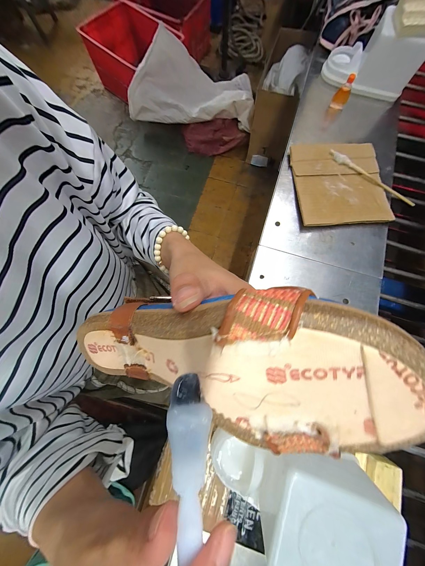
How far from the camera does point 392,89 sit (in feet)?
1.584

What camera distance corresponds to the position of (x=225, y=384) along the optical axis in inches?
4.12

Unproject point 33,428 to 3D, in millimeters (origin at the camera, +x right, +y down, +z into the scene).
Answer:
(-217, 176, 246)

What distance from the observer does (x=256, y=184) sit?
139.0cm

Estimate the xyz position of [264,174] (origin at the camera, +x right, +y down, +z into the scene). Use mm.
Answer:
(353, -734, 1375)

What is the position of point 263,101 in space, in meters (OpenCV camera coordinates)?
(0.266, -0.941, 1.052)

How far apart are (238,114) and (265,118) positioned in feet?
1.039

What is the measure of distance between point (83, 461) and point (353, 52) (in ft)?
3.009

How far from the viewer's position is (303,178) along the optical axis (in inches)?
17.05

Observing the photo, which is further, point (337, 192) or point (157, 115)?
point (157, 115)

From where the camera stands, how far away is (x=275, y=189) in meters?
0.451

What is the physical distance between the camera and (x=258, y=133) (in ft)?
3.898

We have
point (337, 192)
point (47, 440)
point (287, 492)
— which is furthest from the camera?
point (337, 192)

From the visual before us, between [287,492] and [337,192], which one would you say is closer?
[287,492]

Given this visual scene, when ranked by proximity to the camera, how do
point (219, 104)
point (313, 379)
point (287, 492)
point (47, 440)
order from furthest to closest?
1. point (219, 104)
2. point (47, 440)
3. point (287, 492)
4. point (313, 379)

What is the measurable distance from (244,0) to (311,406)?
280.0 centimetres

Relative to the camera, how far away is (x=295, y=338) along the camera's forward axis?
8.8 cm

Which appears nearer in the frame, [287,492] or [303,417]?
[303,417]

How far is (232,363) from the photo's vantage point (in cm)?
10.0

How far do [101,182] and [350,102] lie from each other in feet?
2.081

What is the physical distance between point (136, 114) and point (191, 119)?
363 millimetres

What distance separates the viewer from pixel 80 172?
7.64 inches

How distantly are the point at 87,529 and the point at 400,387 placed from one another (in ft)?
0.596
